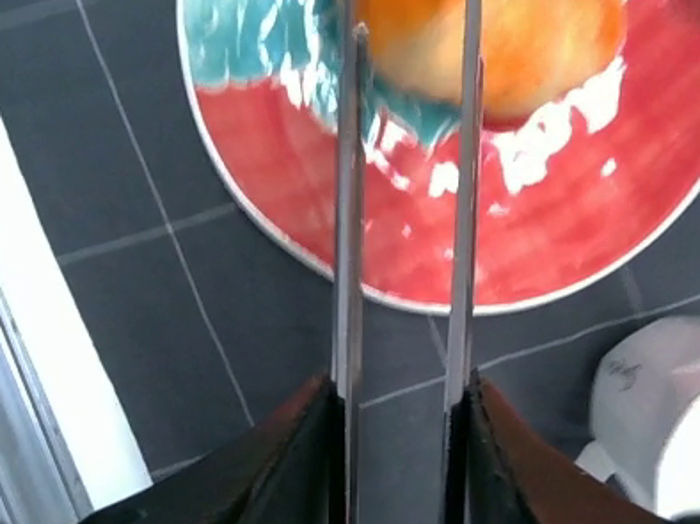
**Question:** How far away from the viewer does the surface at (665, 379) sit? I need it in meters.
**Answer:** roughly 0.211 meters

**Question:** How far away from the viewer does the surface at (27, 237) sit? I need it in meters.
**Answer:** roughly 0.308 meters

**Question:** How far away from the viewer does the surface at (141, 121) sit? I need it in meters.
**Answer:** roughly 0.298 meters

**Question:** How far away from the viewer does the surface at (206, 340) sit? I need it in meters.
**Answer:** roughly 0.302 meters

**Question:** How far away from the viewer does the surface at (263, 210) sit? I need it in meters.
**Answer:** roughly 0.276 meters

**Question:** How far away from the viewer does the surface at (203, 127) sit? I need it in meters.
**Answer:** roughly 0.273 meters

